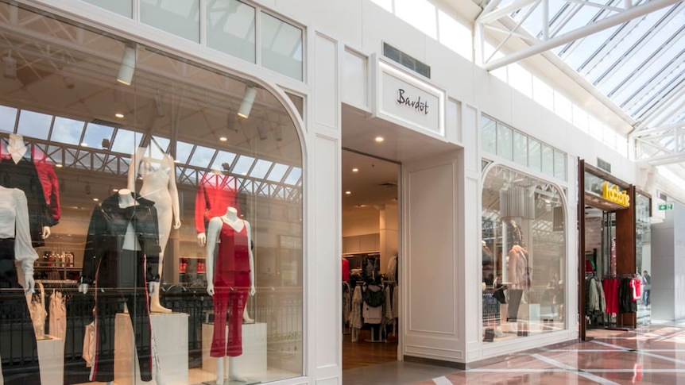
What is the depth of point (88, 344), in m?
3.840
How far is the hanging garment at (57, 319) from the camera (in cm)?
370.7
